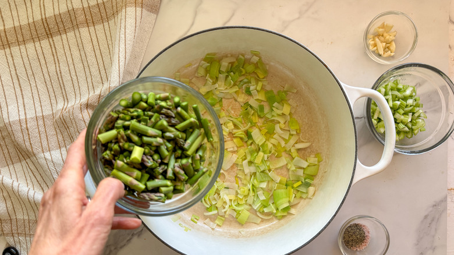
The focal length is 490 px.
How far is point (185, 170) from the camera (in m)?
0.518
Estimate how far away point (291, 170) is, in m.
0.643
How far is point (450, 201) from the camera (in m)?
0.672
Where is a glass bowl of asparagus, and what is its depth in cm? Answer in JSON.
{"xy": [156, 144], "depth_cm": 50.0}
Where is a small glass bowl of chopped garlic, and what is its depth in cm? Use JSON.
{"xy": [390, 37], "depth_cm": 65.5}
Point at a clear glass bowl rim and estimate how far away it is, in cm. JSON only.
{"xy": [101, 176], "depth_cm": 51.6}
